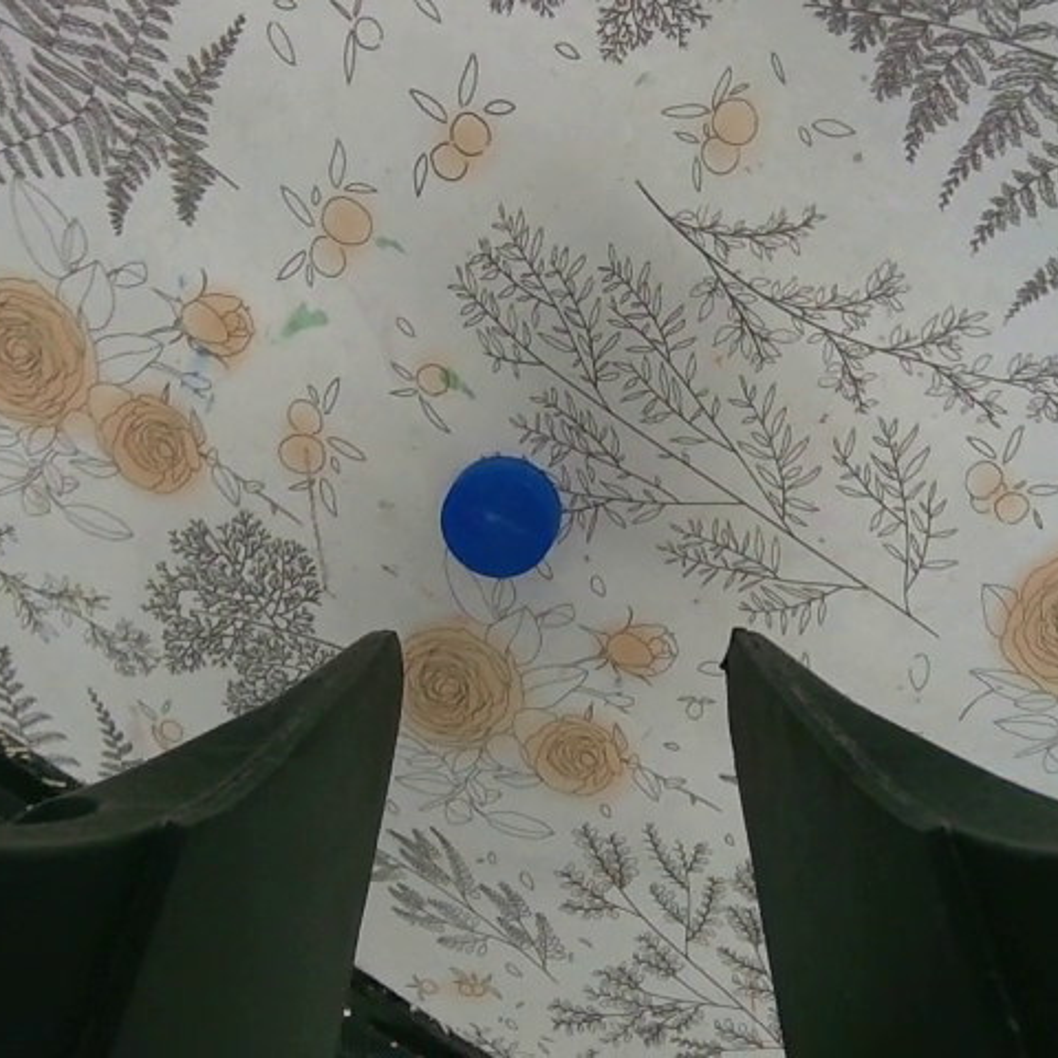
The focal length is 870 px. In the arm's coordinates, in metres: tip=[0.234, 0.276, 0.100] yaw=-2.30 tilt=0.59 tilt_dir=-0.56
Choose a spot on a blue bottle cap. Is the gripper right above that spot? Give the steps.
Blue bottle cap: at (499, 519)
Where the gripper would land: (603, 522)
Offset right in the image ≈ -0.026 m
Offset up in the image ≈ 0.004 m
Image right, in the arm's axes = (cos(yaw), sin(yaw)) = (cos(-2.30), sin(-2.30)) = (-0.666, -0.746)
Image up, in the arm's axes = (-sin(yaw), cos(yaw)) = (0.746, -0.666)
Move = offset right × image right + offset up × image up = -0.026 × (-0.666, -0.746) + 0.004 × (0.746, -0.666) = (0.020, 0.017) m
New position = tip + move = (0.234, 0.276) + (0.020, 0.017) = (0.254, 0.293) m
Length of the move = √(0.020² + 0.017²) = 0.026 m
Lined up (within 0.02 m)? 0.026 ≥ 0.02, so no
